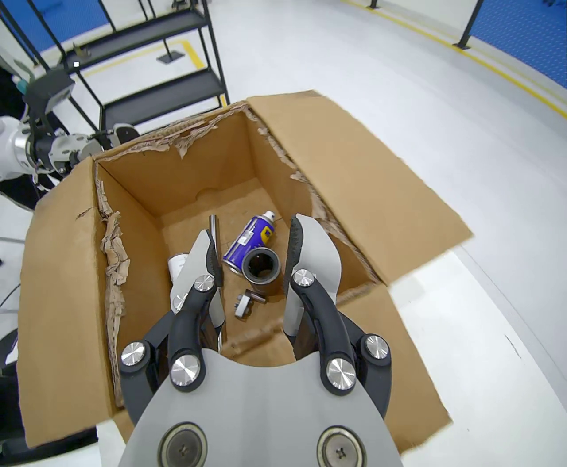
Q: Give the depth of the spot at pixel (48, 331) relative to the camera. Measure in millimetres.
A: About 182 millimetres.
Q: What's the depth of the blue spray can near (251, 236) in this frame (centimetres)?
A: About 33.1 centimetres.
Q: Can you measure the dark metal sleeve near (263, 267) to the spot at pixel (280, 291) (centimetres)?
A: About 4.9 centimetres.
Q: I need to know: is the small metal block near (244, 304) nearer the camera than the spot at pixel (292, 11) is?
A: Yep.
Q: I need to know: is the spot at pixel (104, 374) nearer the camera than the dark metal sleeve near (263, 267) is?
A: Yep.
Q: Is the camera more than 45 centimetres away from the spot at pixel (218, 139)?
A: Nope.
